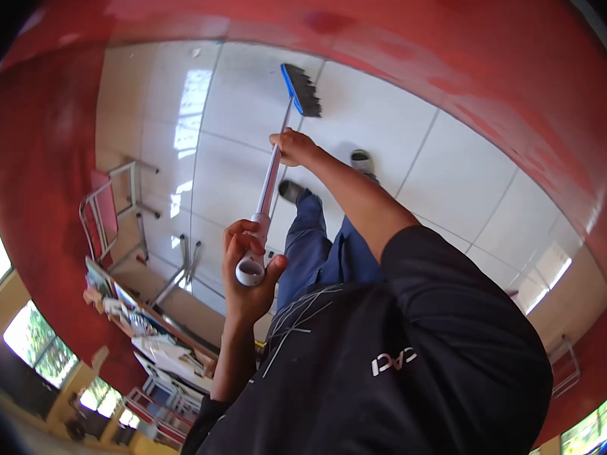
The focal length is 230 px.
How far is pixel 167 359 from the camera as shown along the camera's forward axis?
1.14 metres

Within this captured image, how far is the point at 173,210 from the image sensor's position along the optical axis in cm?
371.2

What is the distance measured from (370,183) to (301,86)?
913mm

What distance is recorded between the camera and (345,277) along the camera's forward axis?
48.2 cm

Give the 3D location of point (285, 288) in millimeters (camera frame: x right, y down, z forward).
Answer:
(-50, 165, 622)

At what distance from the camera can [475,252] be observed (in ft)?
3.77

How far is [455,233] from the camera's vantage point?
3.688 feet

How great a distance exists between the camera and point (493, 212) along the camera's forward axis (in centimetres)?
102.3

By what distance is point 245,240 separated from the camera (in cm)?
27.9

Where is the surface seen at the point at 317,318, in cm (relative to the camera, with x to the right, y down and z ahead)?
(1.8, 12.2, 29.7)

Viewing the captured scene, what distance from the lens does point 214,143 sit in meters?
1.25

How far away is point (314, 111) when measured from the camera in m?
1.06

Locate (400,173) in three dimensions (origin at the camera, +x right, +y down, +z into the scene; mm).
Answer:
(487, -275, 1089)

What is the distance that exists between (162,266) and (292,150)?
78.12 inches

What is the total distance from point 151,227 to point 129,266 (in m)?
0.60
